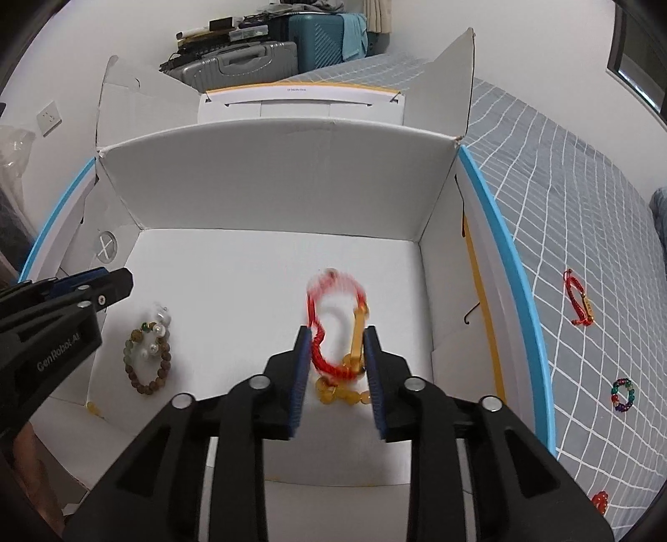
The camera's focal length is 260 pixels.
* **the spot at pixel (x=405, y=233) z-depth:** 24.6 cm.
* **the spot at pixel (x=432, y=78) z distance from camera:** 21.3 cm.
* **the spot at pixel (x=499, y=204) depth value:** 32.5 cm.
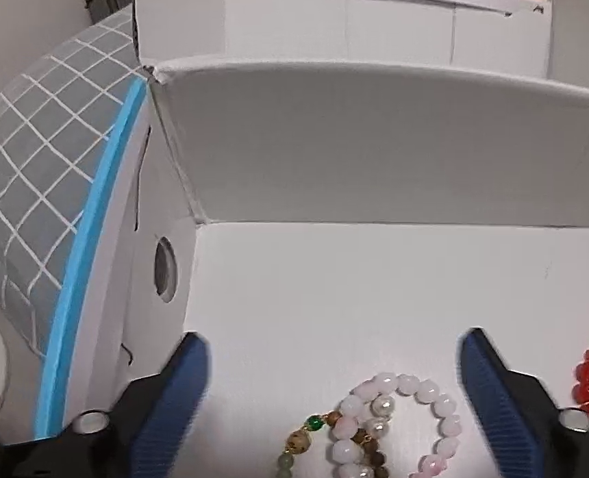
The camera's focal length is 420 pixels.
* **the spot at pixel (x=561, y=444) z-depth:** 6.2 cm.
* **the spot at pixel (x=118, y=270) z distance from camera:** 14.8 cm.
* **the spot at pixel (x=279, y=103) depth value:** 19.3 cm.
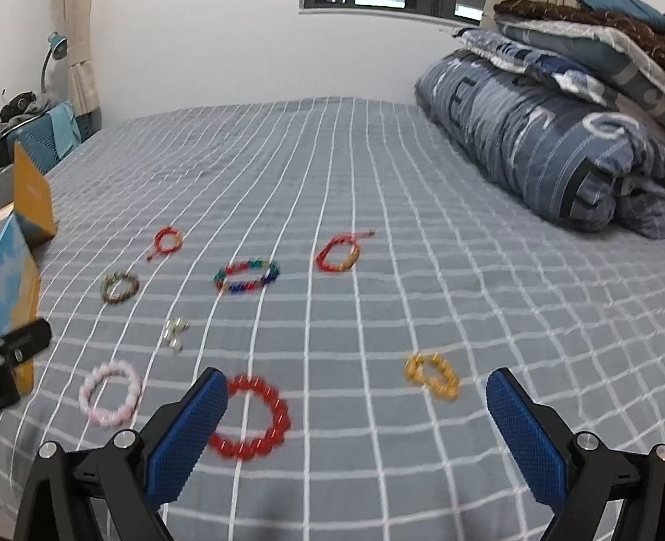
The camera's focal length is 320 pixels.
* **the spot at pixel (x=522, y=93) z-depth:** 52.6 cm.
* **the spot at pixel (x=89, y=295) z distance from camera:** 32.6 cm.
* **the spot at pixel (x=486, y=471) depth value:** 17.6 cm.
